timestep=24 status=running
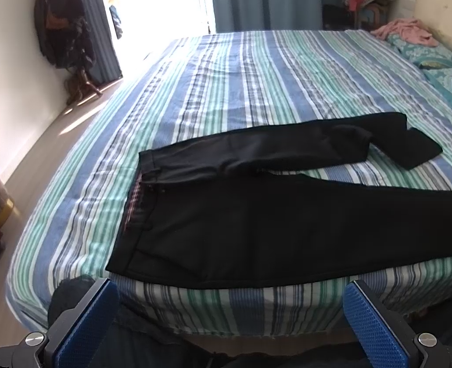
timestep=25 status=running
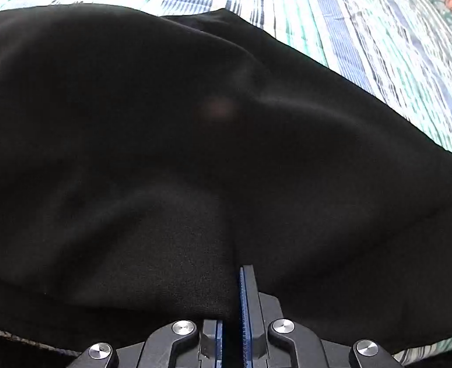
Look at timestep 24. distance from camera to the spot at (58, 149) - 1.75 m
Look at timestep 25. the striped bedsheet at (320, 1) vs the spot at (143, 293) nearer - the spot at (143, 293)
